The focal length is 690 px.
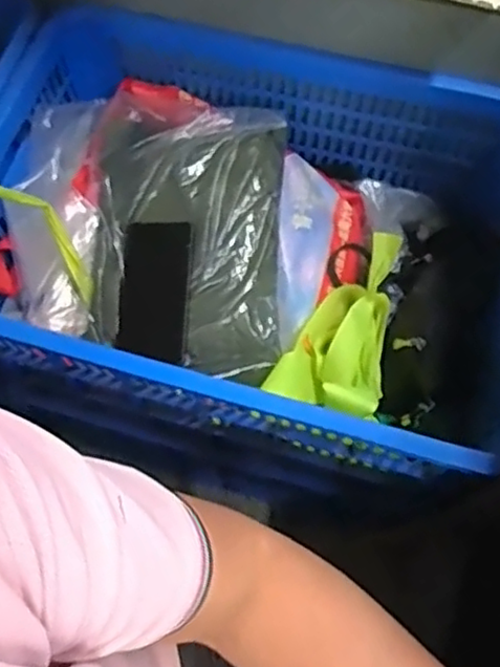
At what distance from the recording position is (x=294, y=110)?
2.724 ft

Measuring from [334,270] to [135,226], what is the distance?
0.245 meters

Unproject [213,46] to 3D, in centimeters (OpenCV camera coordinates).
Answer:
(-4.3, -33.2, 77.3)

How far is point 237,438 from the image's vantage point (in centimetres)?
81.6

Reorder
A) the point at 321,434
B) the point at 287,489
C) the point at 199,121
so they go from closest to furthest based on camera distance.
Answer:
the point at 321,434 < the point at 199,121 < the point at 287,489

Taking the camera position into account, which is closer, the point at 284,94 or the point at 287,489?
the point at 284,94

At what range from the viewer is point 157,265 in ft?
2.542

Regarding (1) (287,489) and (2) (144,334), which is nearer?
(2) (144,334)

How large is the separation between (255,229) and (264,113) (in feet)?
0.463

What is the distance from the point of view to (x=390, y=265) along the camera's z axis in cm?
85.4

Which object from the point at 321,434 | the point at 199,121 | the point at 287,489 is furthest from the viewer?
the point at 287,489

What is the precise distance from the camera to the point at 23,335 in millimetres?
637

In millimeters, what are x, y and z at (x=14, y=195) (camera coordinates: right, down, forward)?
(-253, -149, 729)

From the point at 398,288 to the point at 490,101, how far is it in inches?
10.06

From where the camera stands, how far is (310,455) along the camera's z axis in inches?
31.29

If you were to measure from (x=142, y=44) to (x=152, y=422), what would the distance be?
0.448 m

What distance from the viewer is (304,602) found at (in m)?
0.382

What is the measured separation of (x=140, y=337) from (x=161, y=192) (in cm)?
16.9

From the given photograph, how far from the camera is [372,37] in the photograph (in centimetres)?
87.6

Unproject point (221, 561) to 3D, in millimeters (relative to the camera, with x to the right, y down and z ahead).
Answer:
(-16, 124, 390)

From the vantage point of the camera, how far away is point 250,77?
0.813 metres

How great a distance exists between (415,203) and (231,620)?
0.661 meters
